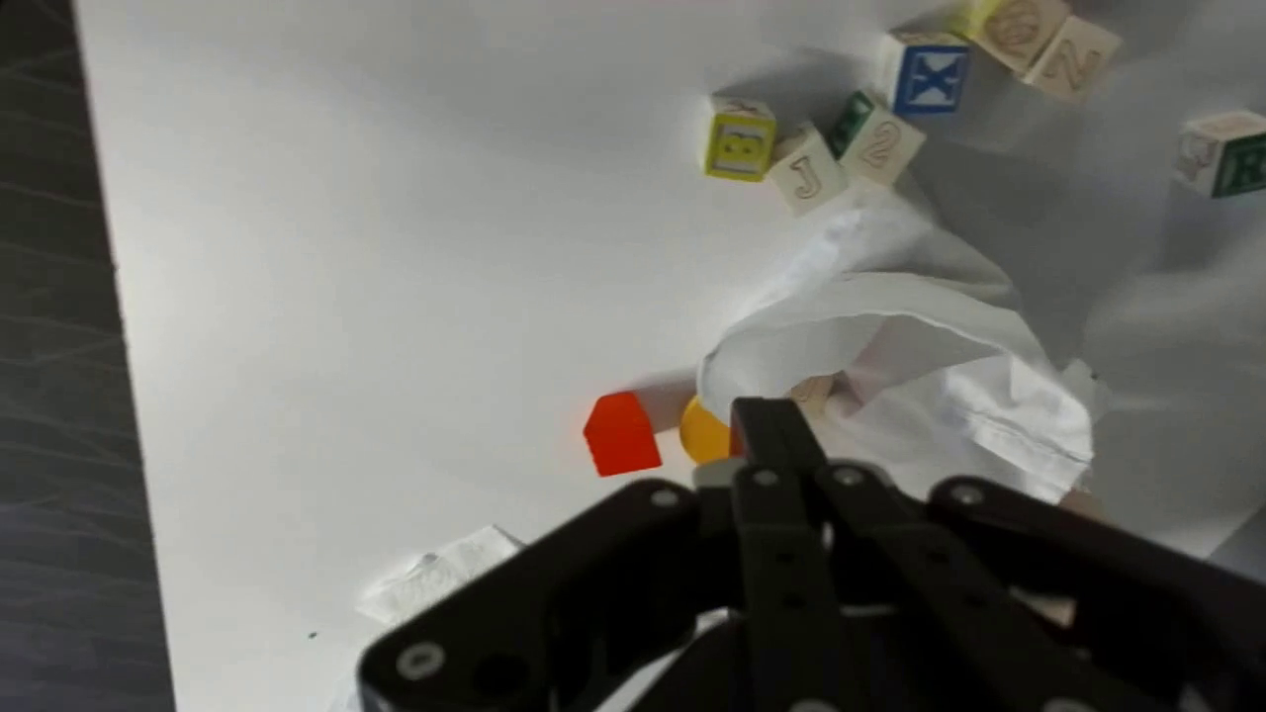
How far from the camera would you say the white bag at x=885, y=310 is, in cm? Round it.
about 32 centimetres

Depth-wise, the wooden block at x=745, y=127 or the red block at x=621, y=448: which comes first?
the wooden block

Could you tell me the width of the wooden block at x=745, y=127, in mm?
about 30 millimetres

